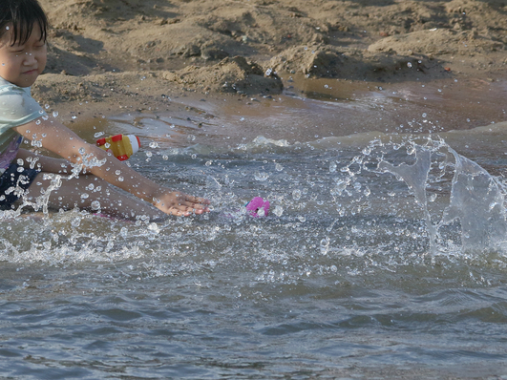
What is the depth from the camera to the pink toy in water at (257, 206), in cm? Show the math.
Edge pixels: (245, 206), (269, 206)
Physical span parallel to the image plane: about 12.5 cm
Apparent span = 269 - 245 = 24 px
Focal length: about 1500 px
Distance from the camera = focal length * physical span / apparent span = 1500 * 12.5 / 24 = 781.2 cm
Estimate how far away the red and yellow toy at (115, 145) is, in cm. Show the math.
Edge pixels: (96, 145), (137, 136)
Physical span parallel to the image plane: about 23.5 cm
Apparent span = sqrt((137 - 96)^2 + (145 - 136)^2) = 42 px
Distance from the camera = focal length * physical span / apparent span = 1500 * 23.5 / 42 = 839.3 cm
